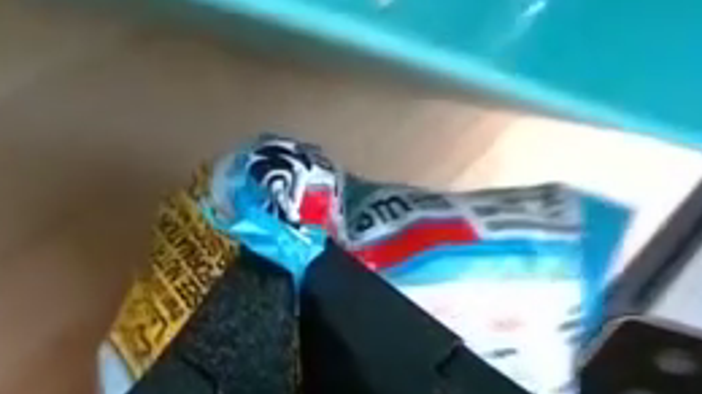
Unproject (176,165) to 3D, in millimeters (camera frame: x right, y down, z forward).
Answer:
(-35, -6, 170)

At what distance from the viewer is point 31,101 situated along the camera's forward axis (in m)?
0.147

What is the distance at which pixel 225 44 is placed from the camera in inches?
6.88

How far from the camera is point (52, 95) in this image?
150 millimetres

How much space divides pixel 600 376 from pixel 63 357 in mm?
149

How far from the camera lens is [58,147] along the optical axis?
0.499ft

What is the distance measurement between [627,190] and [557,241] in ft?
0.467

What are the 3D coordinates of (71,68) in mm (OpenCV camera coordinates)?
(-51, -23, 152)

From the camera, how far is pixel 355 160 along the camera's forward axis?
205 millimetres

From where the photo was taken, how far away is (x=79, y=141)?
6.11 inches

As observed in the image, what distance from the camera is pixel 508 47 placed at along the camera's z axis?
0.234m

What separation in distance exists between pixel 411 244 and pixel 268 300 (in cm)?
5.7

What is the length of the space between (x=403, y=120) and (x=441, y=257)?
3.06 inches

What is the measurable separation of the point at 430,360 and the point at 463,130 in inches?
6.27

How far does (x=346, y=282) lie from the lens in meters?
0.093

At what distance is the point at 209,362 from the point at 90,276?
9.4 cm

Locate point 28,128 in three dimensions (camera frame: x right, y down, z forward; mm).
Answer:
(-57, -12, 147)

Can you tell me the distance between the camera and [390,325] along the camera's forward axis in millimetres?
83
